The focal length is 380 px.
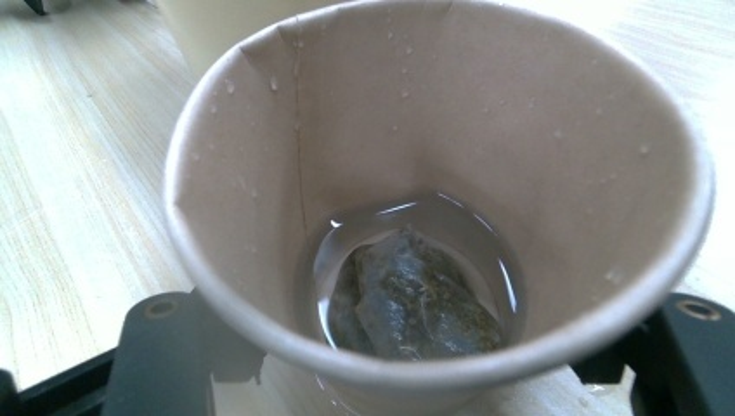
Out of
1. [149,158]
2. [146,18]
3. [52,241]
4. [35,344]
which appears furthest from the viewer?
[146,18]

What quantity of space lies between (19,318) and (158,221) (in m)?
0.053

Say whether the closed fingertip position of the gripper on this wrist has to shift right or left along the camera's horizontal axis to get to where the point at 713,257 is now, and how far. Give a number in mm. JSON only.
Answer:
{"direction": "right", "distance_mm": 110}

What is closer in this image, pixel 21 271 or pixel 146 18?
pixel 21 271

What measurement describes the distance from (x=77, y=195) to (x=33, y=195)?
0.067 feet

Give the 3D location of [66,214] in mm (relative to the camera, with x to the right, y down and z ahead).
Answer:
(-126, 3, 157)

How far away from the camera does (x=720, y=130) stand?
0.552 feet

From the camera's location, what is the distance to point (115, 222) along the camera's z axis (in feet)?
0.503

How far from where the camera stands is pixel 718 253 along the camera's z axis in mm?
130

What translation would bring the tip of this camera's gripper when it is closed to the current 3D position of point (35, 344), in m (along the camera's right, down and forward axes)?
(-0.117, 0.038, 0.010)

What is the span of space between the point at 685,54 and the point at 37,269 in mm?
327

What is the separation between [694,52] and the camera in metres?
0.209

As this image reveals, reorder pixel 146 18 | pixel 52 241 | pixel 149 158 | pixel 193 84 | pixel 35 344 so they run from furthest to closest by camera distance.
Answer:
pixel 146 18, pixel 193 84, pixel 149 158, pixel 52 241, pixel 35 344

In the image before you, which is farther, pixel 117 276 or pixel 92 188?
pixel 92 188

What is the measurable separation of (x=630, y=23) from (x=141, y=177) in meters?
0.292

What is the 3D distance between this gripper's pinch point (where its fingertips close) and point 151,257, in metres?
0.095

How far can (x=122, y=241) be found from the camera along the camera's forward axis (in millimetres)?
147

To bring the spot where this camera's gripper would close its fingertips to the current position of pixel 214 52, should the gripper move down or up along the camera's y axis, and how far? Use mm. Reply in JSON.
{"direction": "up", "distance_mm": 65}

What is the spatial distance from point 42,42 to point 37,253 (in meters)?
0.204

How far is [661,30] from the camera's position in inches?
8.91

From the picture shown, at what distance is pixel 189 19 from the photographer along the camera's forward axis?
0.452ft

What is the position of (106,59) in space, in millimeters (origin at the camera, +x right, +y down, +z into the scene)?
(-169, -96, 243)

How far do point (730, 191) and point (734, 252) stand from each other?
32 millimetres

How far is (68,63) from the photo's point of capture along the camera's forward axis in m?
0.242

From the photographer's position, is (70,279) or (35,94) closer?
(70,279)

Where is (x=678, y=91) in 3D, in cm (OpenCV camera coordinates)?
(15.7, -5.9, 18.9)

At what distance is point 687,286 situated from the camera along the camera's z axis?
0.123m
